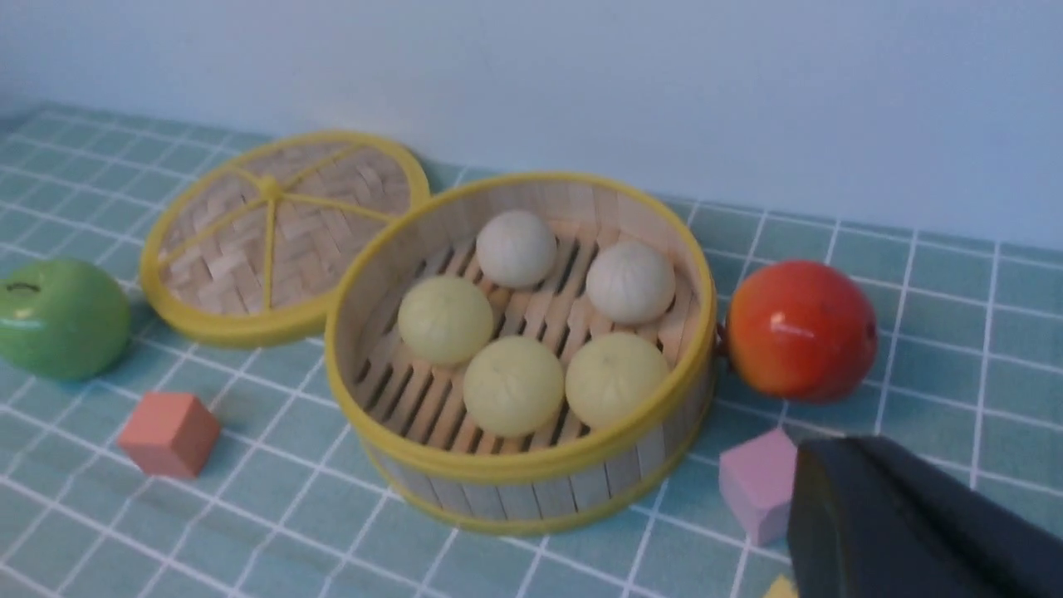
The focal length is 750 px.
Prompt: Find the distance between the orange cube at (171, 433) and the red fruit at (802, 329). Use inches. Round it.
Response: 14 inches

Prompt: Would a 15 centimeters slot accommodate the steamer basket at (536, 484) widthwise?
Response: No

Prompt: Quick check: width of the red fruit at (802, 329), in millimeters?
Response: 76 millimeters

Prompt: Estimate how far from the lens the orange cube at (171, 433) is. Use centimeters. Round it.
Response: 43 centimeters

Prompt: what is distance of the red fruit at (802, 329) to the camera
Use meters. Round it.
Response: 0.38 meters

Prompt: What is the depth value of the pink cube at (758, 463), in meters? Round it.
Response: 0.37 meters

